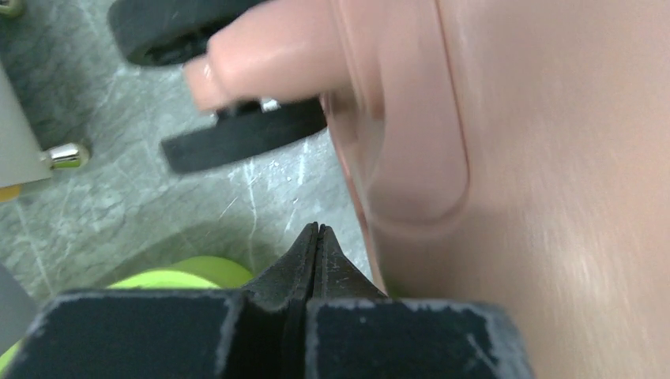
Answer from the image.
What depth would a depth sensor at the camera report for the point at 281,294?
=> From where the picture was taken, the point at 281,294 is about 7.6 cm away.
Which one is more distant from the lens: the point at 555,220 or the point at 135,178?
=> As for the point at 555,220 and the point at 135,178, the farther away is the point at 135,178.
Which one is deeper in the image, the point at 175,199 or the point at 565,284?
=> Comparing the point at 565,284 with the point at 175,199, the object at greater depth is the point at 175,199.
How far do you reckon the point at 521,223 is from the point at 135,178?
=> Straight-line distance, the point at 521,223 to the point at 135,178: 31.9 cm.
